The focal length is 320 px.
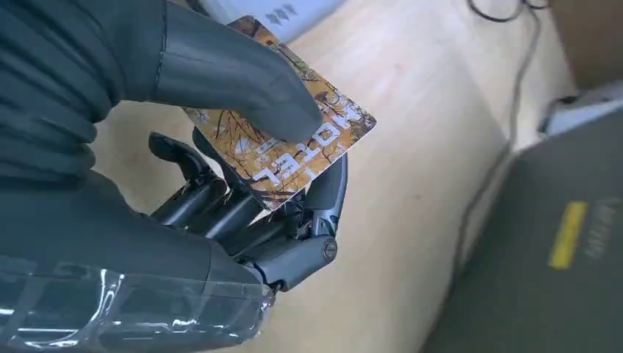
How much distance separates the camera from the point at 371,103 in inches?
11.89
